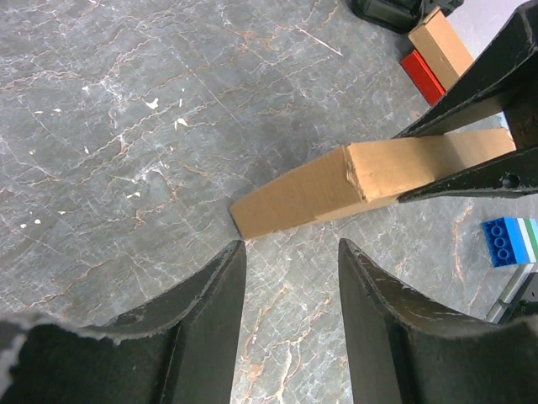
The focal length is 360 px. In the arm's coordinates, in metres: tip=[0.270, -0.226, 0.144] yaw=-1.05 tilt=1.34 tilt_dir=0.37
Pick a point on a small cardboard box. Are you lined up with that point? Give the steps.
Small cardboard box: at (356, 180)
Spot straight below the gripper: (188, 295)
Error right in the picture ≈ 0.037 m
Error up in the picture ≈ 0.040 m
Picture right, in the arm's axes = (cos(yaw), sin(yaw)) = (cos(-1.05), sin(-1.05)) = (0.498, -0.867)
Picture up, in the arm's axes = (-sin(yaw), cos(yaw)) = (0.867, 0.498)
Move = error right * picture right + error up * picture up = 0.037 * (0.498, -0.867) + 0.040 * (0.867, 0.498) = (0.053, -0.012) m
Goal = tip + move = (0.270, -0.226) + (0.053, -0.012) = (0.323, -0.238) m
Length of the move = sqrt(0.053^2 + (-0.012)^2) = 0.054 m
Lined up (within 0.02 m)? 0.054 >= 0.02, so no
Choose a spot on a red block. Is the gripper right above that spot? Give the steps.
Red block: at (414, 65)
Spot straight below the gripper: (188, 295)
Error right in the picture ≈ 0.273 m
Error up in the picture ≈ 0.333 m
Picture right, in the arm's axes = (cos(yaw), sin(yaw)) = (cos(-1.05), sin(-1.05)) = (0.498, -0.867)
Picture up, in the arm's axes = (-sin(yaw), cos(yaw)) = (0.867, 0.498)
Move = error right * picture right + error up * picture up = 0.273 * (0.498, -0.867) + 0.333 * (0.867, 0.498) = (0.425, -0.071) m
Goal = tip + move = (0.270, -0.226) + (0.425, -0.071) = (0.695, -0.297) m
Length of the move = sqrt(0.425^2 + (-0.071)^2) = 0.431 m
Lined up (within 0.02 m)? 0.431 >= 0.02, so no
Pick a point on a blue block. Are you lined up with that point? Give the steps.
Blue block: at (501, 229)
Spot straight below the gripper: (188, 295)
Error right in the picture ≈ 0.410 m
Error up in the picture ≈ 0.119 m
Picture right, in the arm's axes = (cos(yaw), sin(yaw)) = (cos(-1.05), sin(-1.05)) = (0.498, -0.867)
Picture up, in the arm's axes = (-sin(yaw), cos(yaw)) = (0.867, 0.498)
Move = error right * picture right + error up * picture up = 0.410 * (0.498, -0.867) + 0.119 * (0.867, 0.498) = (0.307, -0.296) m
Goal = tip + move = (0.270, -0.226) + (0.307, -0.296) = (0.577, -0.522) m
Length of the move = sqrt(0.307^2 + (-0.296)^2) = 0.426 m
Lined up (within 0.02 m)? 0.426 >= 0.02, so no
